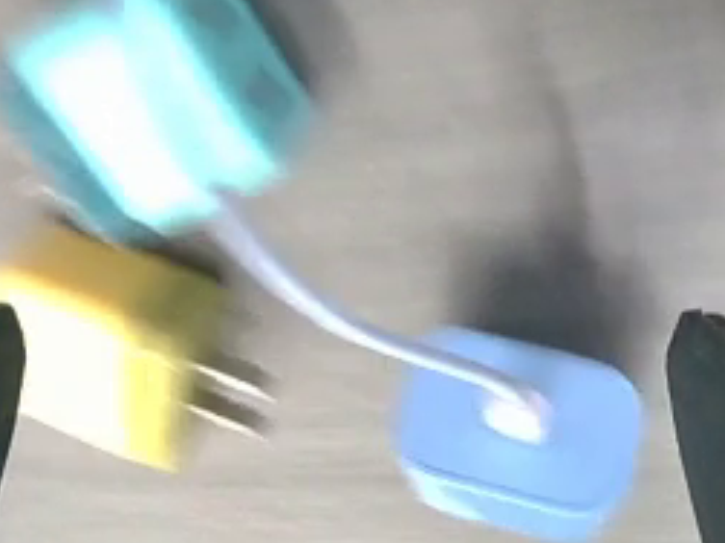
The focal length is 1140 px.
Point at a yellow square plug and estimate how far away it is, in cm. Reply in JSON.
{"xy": [119, 324], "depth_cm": 23.0}
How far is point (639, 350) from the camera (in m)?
0.226
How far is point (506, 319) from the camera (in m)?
0.232
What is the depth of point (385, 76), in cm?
21.1
